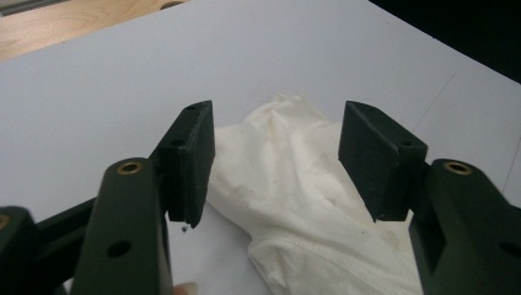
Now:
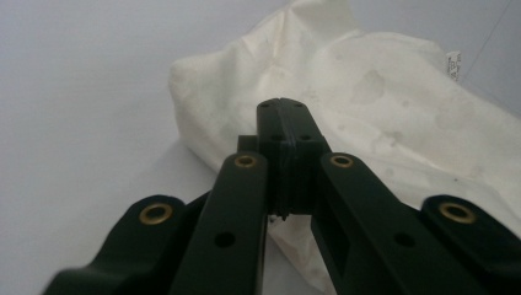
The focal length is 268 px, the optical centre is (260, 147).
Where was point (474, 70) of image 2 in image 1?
hidden
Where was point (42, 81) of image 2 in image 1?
[104, 149]
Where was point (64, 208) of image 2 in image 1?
hidden
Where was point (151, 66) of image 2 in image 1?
hidden
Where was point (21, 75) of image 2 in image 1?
[92, 145]
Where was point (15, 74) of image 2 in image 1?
[88, 144]
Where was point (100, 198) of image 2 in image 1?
hidden
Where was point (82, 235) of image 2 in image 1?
hidden
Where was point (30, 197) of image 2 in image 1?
hidden
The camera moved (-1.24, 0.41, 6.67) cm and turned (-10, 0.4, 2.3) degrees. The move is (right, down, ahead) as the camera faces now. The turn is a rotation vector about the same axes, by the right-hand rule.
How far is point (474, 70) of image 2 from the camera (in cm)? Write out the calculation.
Match in image 1: hidden, so can't triangulate
Depth ≈ 18.1 cm
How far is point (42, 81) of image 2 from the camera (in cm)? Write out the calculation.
Match in image 1: (104, 149)
Lens distortion: small
Corrected for the turn = (104, 149) rotated by (10, -0.4, -2.3) degrees = (99, 108)
Disparity in x = 99 − 42 = 57 px
Pixels from centre = 99 − 260 = -161 px
Depth = (focal length × move right − pixels from centre × move ahead) / disparity = (268 × (-1.24) − (-161) × 6.67) / 57 = (-332.32 − (-1073.87)) / 57 = 741.55 / 57 = 13.0 cm
